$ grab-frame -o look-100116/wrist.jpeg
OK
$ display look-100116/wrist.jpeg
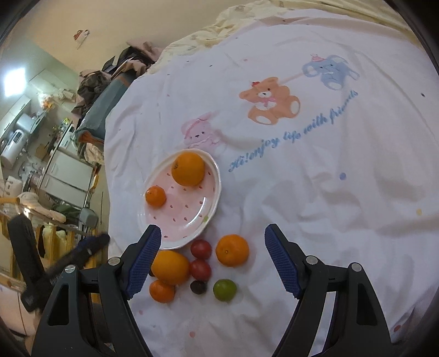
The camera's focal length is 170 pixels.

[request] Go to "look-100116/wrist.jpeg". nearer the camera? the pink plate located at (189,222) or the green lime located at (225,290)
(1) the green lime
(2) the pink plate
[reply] (1) the green lime
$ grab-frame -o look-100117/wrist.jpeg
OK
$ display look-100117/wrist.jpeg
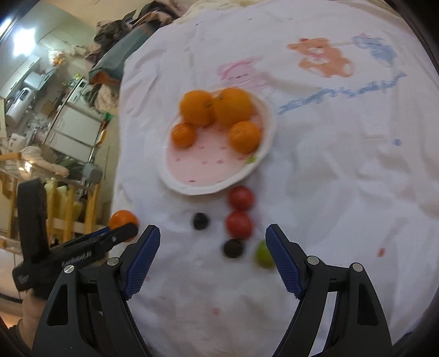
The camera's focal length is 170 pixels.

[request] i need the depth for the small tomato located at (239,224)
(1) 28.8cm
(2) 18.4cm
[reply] (2) 18.4cm
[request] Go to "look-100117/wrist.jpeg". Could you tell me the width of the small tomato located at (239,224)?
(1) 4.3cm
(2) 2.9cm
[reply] (2) 2.9cm
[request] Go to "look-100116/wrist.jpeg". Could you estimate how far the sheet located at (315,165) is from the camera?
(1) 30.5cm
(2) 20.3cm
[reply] (2) 20.3cm
